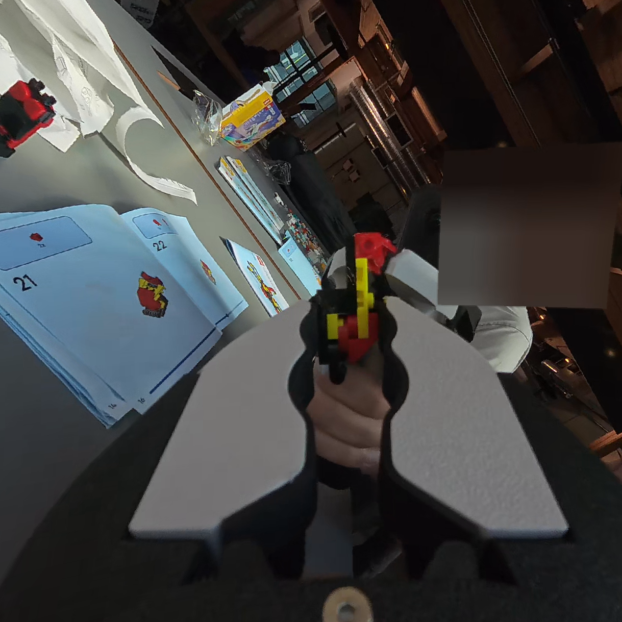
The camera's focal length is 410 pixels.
please estimate depth for the spot at pixel (86, 45)
Roughly is fine. Tell me briefly. -> The camera is 33 cm from the spot at pixel (86, 45).
So how far away from us is the spot at pixel (239, 77) in this picture? Roughly is fine. Tell me briefly. -> It's roughly 428 cm from the lens.
So how far away from us is the spot at pixel (418, 194) in this picture? Roughly is fine. Tell me briefly. -> Around 27 cm.
